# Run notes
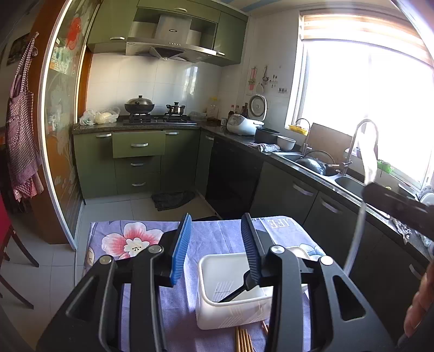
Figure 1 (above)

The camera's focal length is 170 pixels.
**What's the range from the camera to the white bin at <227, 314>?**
about 0.4 ft

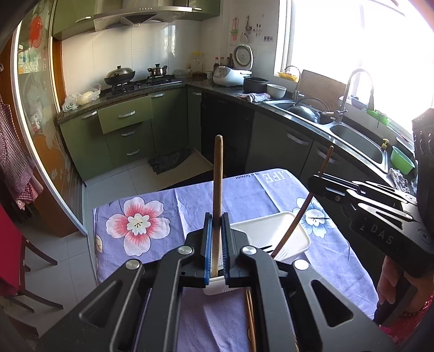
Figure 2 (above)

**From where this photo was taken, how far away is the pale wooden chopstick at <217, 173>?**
about 0.4 ft

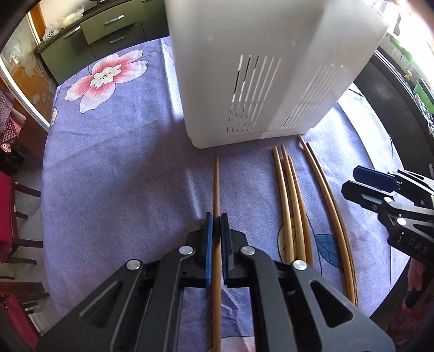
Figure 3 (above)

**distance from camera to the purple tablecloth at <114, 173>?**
about 0.5 ft

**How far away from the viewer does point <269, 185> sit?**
about 0.5 ft

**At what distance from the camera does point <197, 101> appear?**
about 0.3 ft

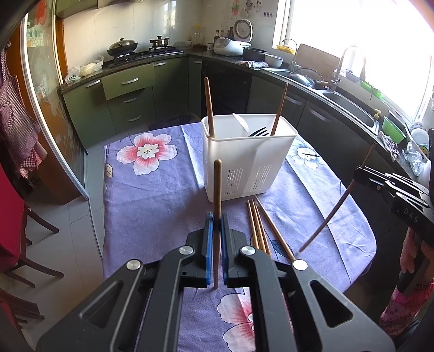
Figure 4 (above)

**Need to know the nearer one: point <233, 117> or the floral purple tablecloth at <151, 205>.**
point <233, 117>

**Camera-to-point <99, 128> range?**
about 4.4 ft

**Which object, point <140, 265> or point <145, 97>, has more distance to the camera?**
point <145, 97>

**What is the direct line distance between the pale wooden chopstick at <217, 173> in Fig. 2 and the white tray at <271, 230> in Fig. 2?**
about 0.5 ft

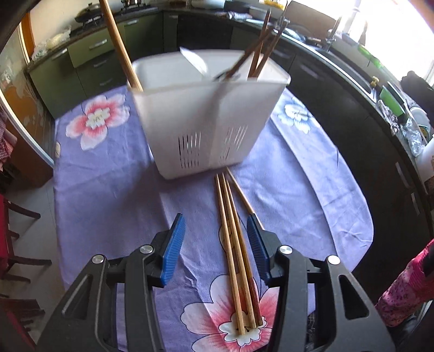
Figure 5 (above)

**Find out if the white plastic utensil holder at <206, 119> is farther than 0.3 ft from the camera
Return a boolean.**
true

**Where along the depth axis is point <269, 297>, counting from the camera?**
about 0.6 ft

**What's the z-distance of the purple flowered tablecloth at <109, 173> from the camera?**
about 0.8 ft

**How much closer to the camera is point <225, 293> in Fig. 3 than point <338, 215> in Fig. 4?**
0.7 ft

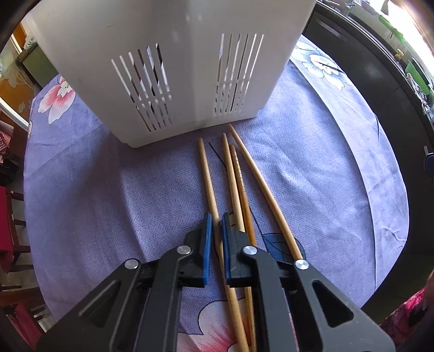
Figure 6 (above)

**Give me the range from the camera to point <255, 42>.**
about 0.2 ft

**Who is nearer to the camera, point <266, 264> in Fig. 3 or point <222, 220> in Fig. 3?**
point <266, 264> in Fig. 3

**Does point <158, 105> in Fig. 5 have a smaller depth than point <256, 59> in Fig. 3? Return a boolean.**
false

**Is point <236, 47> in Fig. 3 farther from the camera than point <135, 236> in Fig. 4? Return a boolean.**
false

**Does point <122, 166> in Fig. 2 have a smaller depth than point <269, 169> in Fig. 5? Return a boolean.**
false

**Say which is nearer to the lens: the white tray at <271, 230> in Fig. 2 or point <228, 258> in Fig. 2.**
point <228, 258> in Fig. 2

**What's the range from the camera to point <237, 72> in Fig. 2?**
about 3.8 ft

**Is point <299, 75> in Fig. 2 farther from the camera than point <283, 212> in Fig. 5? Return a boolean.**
true

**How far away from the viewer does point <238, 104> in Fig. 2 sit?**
about 3.3 ft

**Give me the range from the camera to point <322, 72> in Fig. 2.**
about 3.1 ft

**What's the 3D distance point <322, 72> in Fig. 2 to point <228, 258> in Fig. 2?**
about 5.0 ft

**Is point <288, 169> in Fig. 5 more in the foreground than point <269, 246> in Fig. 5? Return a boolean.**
false

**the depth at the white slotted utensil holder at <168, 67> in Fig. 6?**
about 0.2 ft

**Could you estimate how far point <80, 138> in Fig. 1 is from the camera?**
about 3.5 ft

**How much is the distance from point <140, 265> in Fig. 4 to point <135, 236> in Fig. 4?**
about 0.8 ft

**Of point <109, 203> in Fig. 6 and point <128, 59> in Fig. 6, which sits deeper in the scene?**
point <109, 203> in Fig. 6

